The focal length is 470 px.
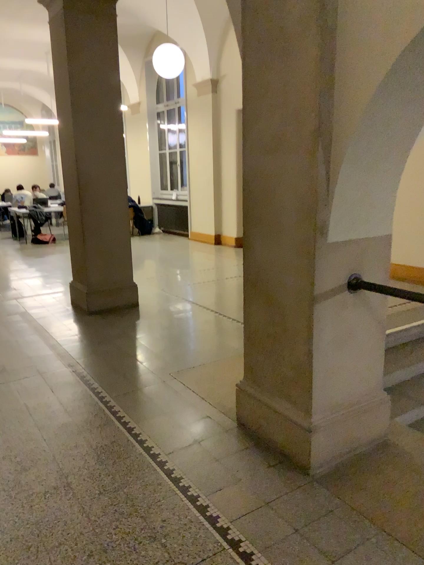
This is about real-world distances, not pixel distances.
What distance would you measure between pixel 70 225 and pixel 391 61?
3833mm

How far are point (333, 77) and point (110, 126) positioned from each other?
3.38 metres

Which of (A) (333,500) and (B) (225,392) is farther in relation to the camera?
(B) (225,392)

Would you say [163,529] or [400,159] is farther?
[400,159]

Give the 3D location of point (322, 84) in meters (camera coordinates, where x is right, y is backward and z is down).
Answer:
(0.48, -2.01, -0.83)

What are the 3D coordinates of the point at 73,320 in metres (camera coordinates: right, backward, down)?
(-1.45, -4.93, 0.46)

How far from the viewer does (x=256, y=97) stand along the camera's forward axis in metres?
2.28

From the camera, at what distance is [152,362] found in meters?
3.72

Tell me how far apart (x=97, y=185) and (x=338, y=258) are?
132 inches

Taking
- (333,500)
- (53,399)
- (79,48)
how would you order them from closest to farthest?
(333,500), (53,399), (79,48)

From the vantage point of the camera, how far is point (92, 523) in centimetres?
201

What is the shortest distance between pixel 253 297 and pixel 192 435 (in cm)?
88

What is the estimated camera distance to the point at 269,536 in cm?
190

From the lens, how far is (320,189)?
207 centimetres

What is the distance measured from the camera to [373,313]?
237 centimetres

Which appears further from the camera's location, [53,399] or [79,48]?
[79,48]

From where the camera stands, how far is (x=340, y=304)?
2287 mm

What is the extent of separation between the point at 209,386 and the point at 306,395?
110 centimetres

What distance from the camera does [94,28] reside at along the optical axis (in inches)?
183

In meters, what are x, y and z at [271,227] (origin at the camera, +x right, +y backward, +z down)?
(0.30, -2.32, -0.24)

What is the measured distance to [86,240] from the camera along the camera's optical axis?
4980 millimetres

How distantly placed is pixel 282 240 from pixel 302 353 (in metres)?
0.57

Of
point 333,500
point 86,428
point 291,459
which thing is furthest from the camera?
point 86,428
